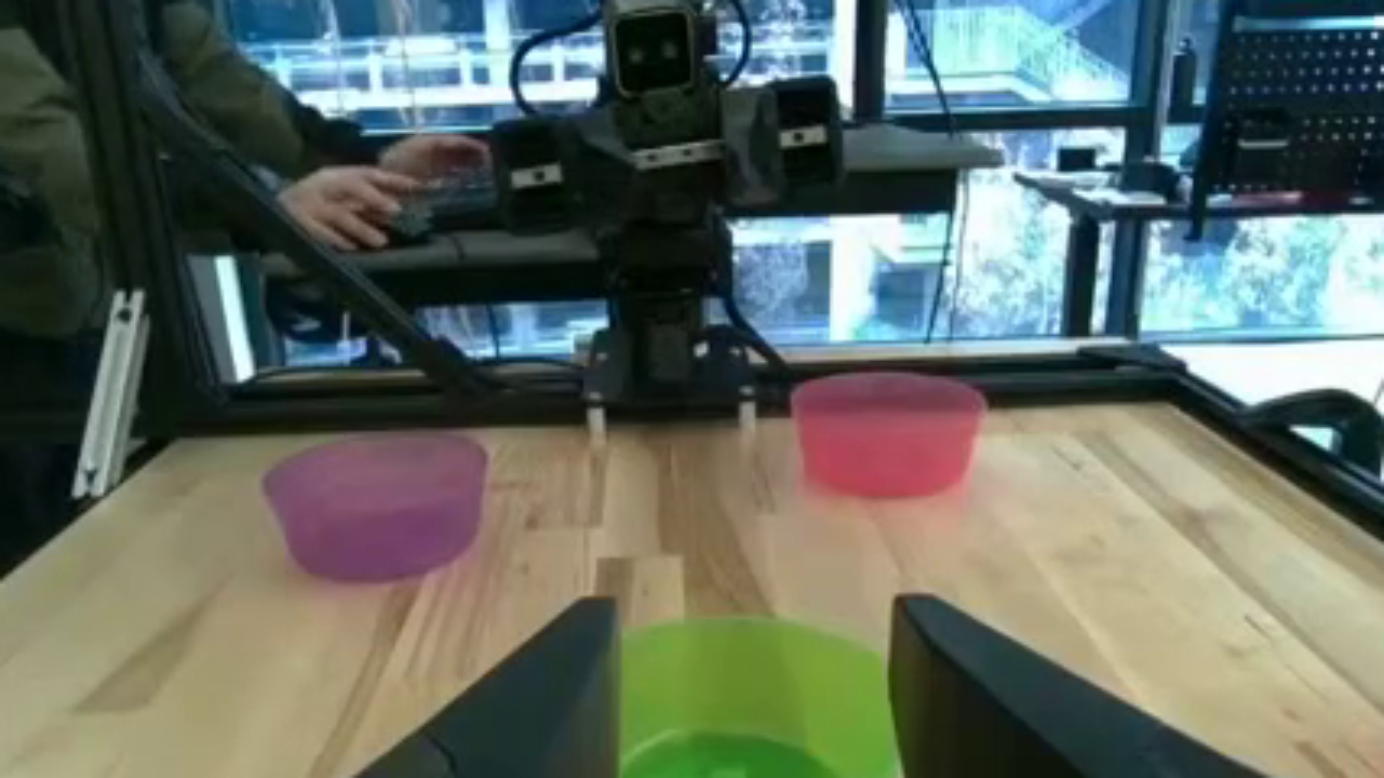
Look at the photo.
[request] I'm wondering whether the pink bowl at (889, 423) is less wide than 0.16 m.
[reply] Yes.
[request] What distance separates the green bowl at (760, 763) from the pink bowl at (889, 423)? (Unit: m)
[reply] My estimate is 0.289 m.
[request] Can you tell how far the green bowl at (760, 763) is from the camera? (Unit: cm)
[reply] Somewhere near 38.5 cm.
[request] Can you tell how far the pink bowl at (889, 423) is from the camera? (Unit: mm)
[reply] It's roughly 622 mm from the lens.
